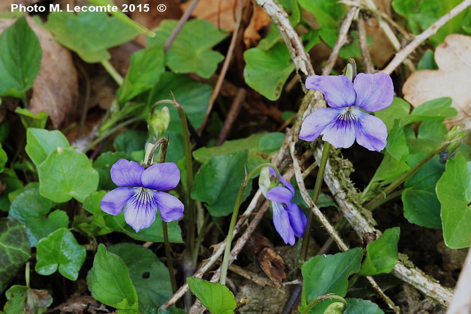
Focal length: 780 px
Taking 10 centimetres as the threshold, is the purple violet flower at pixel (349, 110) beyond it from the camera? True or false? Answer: true
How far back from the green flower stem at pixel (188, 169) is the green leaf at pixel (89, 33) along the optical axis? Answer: 5.8 centimetres
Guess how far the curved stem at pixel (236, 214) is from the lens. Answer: 16.5 centimetres
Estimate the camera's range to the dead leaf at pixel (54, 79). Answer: 22.8 centimetres
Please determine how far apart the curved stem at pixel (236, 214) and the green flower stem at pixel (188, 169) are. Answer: 1.9 centimetres
